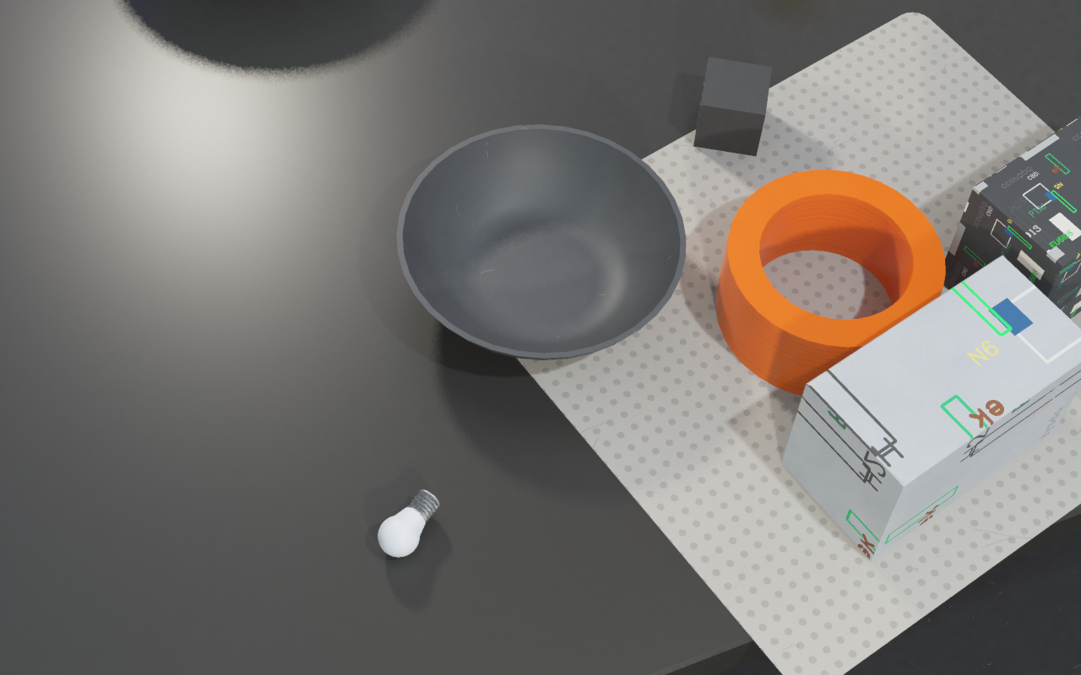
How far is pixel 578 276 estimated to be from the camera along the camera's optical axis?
3.042 feet

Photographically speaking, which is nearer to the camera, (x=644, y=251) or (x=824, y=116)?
(x=644, y=251)

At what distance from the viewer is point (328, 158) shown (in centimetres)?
96.9

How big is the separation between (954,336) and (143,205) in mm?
420

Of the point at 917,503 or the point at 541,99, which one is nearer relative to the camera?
the point at 917,503

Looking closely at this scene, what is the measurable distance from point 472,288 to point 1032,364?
278 millimetres

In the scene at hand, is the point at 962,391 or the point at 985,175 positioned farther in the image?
the point at 985,175

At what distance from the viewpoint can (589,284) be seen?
3.034 feet

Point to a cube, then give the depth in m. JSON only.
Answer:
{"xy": [732, 106], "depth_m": 0.954}

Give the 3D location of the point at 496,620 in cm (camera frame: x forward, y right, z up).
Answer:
(82.5, -2.0, -12.9)

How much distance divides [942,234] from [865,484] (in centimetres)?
19.8

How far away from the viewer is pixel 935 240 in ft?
2.935

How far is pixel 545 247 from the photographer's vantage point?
0.936m

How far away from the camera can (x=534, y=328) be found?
908 mm

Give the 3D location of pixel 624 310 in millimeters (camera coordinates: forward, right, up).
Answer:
(906, 42, 13)

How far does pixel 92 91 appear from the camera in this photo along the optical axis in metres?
0.987

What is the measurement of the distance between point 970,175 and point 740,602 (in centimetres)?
29.1

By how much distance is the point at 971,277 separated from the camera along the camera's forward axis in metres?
0.850
